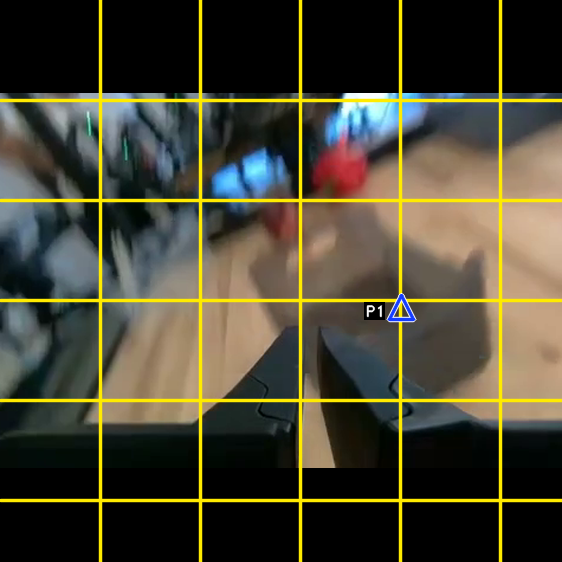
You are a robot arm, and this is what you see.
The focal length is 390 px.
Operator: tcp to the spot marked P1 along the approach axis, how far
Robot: approximately 20.4 cm
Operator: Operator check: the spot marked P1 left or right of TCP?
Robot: right
